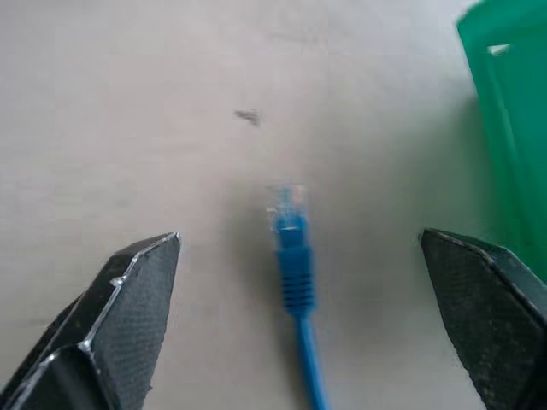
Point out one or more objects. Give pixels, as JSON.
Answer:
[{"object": "blue cable", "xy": [294, 257]}]

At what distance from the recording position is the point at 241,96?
0.14 metres

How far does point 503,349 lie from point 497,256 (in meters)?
0.02

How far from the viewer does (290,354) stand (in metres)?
0.11

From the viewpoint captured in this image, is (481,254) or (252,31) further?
(252,31)

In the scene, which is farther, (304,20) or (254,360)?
(304,20)

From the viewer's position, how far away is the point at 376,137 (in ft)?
0.44

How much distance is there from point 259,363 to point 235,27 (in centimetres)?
13.2

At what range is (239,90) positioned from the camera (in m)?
0.14

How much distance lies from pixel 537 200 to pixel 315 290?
76 mm

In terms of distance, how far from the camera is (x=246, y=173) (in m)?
0.13

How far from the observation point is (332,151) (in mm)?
132

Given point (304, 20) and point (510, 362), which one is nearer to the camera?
point (510, 362)

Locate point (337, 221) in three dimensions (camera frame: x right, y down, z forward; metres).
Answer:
(0.025, 0.006, 0.123)

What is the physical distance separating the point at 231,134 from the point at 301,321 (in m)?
0.07

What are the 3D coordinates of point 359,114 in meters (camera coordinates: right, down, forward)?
(0.037, -0.037, 0.137)

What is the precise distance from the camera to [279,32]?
0.471 feet

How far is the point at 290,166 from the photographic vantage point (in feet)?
0.42
